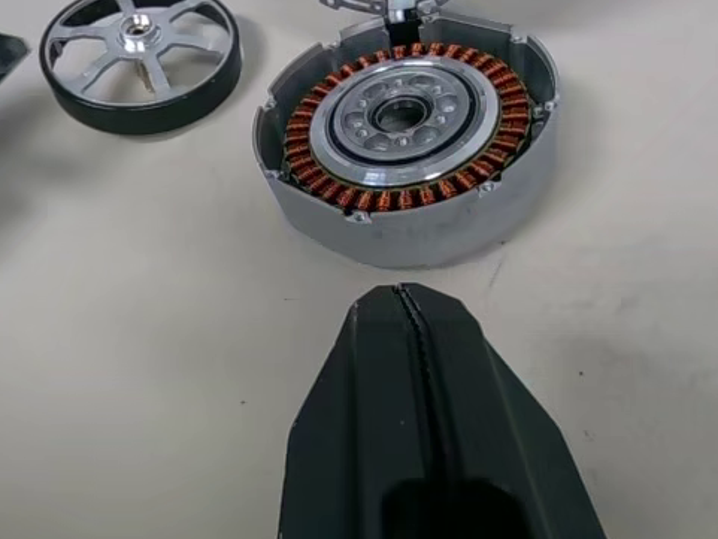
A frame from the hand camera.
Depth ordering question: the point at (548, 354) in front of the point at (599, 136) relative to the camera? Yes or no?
Yes.

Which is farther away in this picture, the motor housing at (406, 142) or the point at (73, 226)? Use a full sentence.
Of the motor housing at (406, 142) and the point at (73, 226), the one with the larger depth is the point at (73, 226).

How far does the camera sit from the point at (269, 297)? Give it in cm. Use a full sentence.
The distance from the camera to the point at (269, 297) is 18.6 cm.

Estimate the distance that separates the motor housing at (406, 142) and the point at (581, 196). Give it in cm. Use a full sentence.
The 3D distance between the motor housing at (406, 142) and the point at (581, 196) comes to 5.6 cm.

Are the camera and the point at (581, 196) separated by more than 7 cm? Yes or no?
Yes.

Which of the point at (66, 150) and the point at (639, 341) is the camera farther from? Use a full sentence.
Between the point at (66, 150) and the point at (639, 341), the one lying at greater depth is the point at (66, 150).

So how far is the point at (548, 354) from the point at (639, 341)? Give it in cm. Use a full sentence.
Measured in 3D, the distance from the point at (548, 354) to the point at (639, 341) is 2.2 cm.

